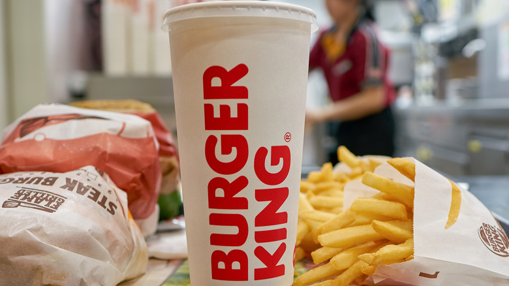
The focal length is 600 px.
the maroon uniform shirt at <355, 63> depth (from camera) (cm) = 272.7
pixel <288, 108> camera range (cm) = 108.1
3D distance between pixel <46, 183> and the maroon uniform shirt at <355, 63> (cm) = 187.2
distance from camera to pixel <224, 148> (cm) = 106.3
pixel <284, 42> distance to camera (cm) = 107.0
depth reading for pixel <46, 183> (cm) = 110.8
